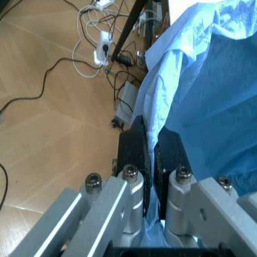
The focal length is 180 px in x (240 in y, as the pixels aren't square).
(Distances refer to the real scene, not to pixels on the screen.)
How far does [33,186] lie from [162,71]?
865 millimetres

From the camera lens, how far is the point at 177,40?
106 mm

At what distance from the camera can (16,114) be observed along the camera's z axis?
3.000ft

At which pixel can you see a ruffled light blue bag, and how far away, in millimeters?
[223,86], 173 millimeters

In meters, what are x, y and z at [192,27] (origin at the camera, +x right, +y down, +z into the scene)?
(0.040, -0.047, 0.112)

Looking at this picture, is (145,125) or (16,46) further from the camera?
(16,46)

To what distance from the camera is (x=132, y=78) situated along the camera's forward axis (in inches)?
53.64

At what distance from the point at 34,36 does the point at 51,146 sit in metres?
0.598

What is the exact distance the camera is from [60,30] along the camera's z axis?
1273 millimetres

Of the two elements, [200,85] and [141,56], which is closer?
[200,85]

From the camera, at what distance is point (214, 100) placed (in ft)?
0.599

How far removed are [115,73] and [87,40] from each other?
0.282m

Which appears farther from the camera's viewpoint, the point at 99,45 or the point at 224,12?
the point at 99,45

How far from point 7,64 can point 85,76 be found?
0.431 m

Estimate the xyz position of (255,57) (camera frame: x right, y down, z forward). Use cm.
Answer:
(11.1, -4.7, 15.6)

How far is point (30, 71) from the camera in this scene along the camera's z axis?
1047 mm

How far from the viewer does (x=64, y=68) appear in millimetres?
1150

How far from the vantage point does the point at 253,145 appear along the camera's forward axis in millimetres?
194
